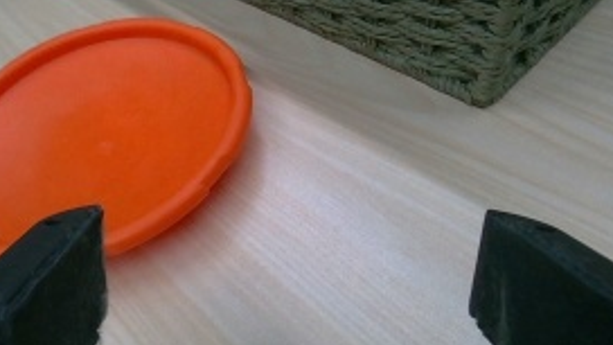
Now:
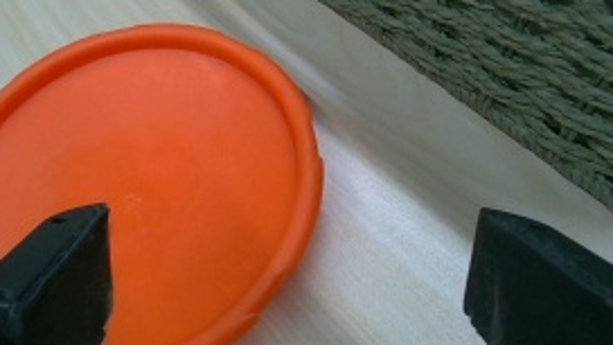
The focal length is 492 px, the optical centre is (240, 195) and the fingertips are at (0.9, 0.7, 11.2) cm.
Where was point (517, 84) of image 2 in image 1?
[386, 21]
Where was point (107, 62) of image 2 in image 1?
[74, 54]
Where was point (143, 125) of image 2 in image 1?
[109, 94]
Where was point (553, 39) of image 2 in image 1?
out of view
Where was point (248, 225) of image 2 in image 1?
[198, 142]
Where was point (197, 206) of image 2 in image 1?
[157, 140]
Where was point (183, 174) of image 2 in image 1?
[145, 122]
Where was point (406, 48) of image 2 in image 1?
[312, 19]
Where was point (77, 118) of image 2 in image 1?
[53, 95]
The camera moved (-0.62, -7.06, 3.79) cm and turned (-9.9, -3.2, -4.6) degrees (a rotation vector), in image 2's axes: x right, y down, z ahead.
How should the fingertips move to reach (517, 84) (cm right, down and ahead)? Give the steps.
Match in image 1: (386, 21)
Lens distortion: small
Without the rotation = (386, 21) rotated by (9.9, 3.2, 4.6) degrees = (448, -71)
Parallax in y = -71 - 84 = -155 px
Pixels from centre = -71 - 195 = -266 px
Depth = (focal length × move down - pixels from centre × move ahead) / parallax = (492 × (-7.06) - (-266) × 3.79) / (-155) = (-3473.52 - (-1008.14)) / (-155) = -2465.38 / (-155) = 15.9 cm
Right of the camera = (x - centre x) × depth / focal length = (517 - 240) × 15.9 / 492 = 9.0 cm
Down from the camera = (y - centre y) × depth / focal length = (84 - 195) × 15.9 / 492 = -3.6 cm
From the fingertips = (right, down, depth) - fingertips = (9.0, -3.6, 15.9) - (0.9, 0.7, 11.2) = (8.1, -4.3, 4.7) cm
Is that point where the fingertips would close? no
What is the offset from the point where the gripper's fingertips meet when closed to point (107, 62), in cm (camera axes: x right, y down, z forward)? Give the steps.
Match in image 1: (74, 54)
Lens distortion: small
Without the rotation = (74, 54) rotated by (9.9, 3.2, 4.6) degrees = (110, -53)
Parallax in y = -53 - 62 = -115 px
Pixels from centre = -53 - 195 = -248 px
Depth = (focal length × move down - pixels from centre × move ahead) / parallax = (492 × (-7.06) - (-248) × 3.79) / (-115) = (-3473.52 - (-939.92)) / (-115) = -2533.6 / (-115) = 22.0 cm
Right of the camera = (x - centre x) × depth / focal length = (107 - 240) × 22.0 / 492 = -5.9 cm
Down from the camera = (y - centre y) × depth / focal length = (62 - 195) × 22.0 / 492 = -5.9 cm
From the fingertips = (right, down, depth) - fingertips = (-5.9, -5.9, 22.0) - (0.9, 0.7, 11.2) = (-6.8, -6.6, 10.8) cm
Is that point where the fingertips would close? no
